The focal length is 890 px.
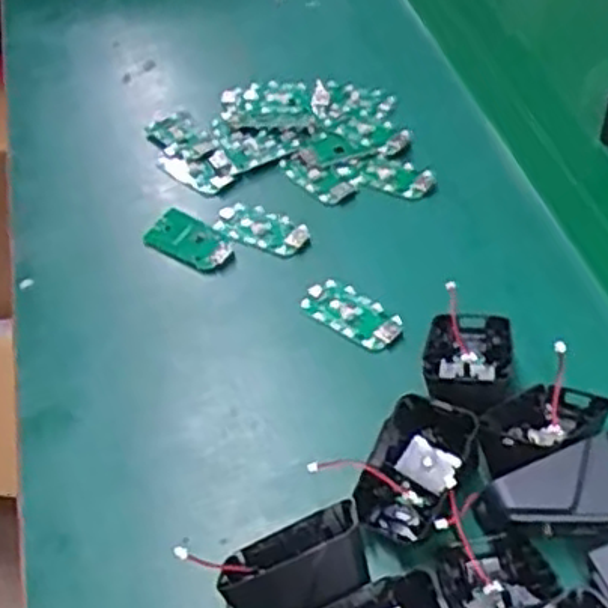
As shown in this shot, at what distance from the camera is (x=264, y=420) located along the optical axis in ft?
1.593

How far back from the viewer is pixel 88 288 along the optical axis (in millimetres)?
560

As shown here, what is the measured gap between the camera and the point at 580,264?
56.5 centimetres

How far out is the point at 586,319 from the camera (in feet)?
1.759

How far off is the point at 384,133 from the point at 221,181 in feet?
0.403

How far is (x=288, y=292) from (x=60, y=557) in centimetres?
20.9

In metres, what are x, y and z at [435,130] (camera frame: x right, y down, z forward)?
(0.094, -0.124, 0.652)

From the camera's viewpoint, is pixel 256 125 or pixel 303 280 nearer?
pixel 303 280

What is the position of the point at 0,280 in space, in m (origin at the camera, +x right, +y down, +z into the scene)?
(-0.502, -0.039, 1.454)

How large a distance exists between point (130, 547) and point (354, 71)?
1.472ft

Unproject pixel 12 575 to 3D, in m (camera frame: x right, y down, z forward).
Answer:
(-0.409, 0.382, 1.217)

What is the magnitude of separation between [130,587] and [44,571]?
5.0 cm

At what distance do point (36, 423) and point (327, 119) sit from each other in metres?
0.315

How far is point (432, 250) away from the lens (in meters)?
0.558

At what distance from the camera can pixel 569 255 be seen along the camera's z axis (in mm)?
571

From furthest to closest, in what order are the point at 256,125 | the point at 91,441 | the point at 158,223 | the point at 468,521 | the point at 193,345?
the point at 256,125, the point at 158,223, the point at 193,345, the point at 91,441, the point at 468,521

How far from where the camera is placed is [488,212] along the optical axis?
1.963 feet

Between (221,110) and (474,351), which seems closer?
(474,351)

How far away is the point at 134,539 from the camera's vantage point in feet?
1.406

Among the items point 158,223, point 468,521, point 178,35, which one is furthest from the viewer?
point 178,35

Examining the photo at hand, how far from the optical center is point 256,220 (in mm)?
601

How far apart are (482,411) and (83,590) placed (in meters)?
0.211

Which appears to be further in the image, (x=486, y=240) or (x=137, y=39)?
(x=137, y=39)
